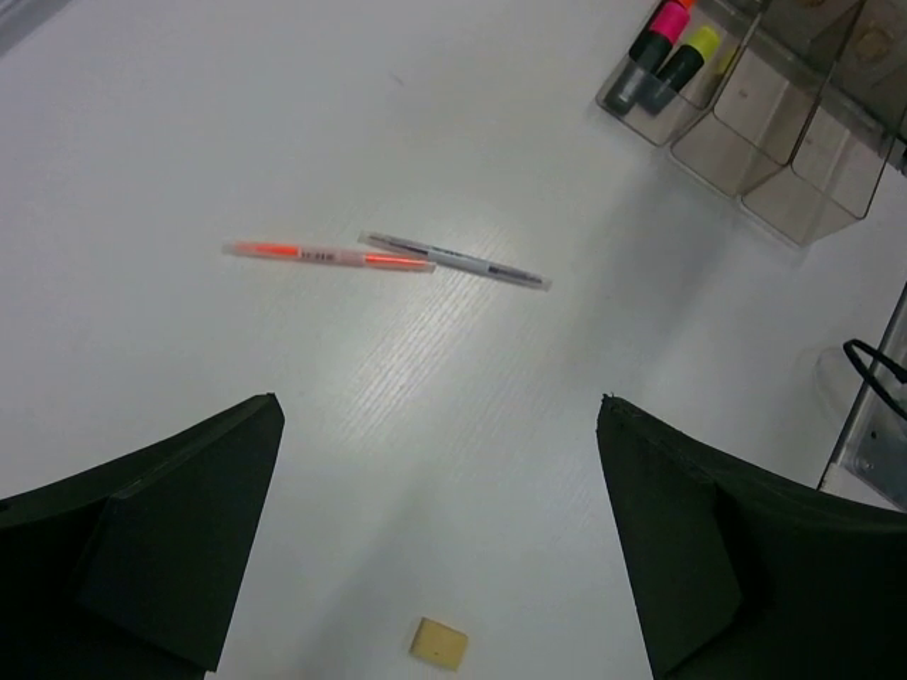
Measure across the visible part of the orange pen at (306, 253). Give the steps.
True span ~ 15.2 cm
Opposite edges: (225, 246), (434, 265)
Span in the image = sqrt((434 - 225)**2 + (265 - 246)**2) = 210 px
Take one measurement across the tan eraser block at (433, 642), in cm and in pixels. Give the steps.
True span ~ 3.5 cm
Opposite edges: (416, 635), (463, 654)
Span in the image = sqrt((463 - 416)**2 + (654 - 635)**2) = 51 px
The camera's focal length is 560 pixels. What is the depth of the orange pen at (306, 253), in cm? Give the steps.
Distance = focal length * true span / span in the image = 560 * 15.2 / 210 = 40.5 cm
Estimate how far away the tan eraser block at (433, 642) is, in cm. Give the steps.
Distance = focal length * true span / span in the image = 560 * 3.5 / 51 = 38.4 cm
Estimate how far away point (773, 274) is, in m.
0.496
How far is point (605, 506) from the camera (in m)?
0.419
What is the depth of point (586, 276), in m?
0.455
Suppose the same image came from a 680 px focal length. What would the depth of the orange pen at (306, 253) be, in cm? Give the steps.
Distance = focal length * true span / span in the image = 680 * 15.2 / 210 = 49.2 cm
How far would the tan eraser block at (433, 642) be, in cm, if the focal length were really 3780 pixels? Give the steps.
Distance = focal length * true span / span in the image = 3780 * 3.5 / 51 = 259.4 cm
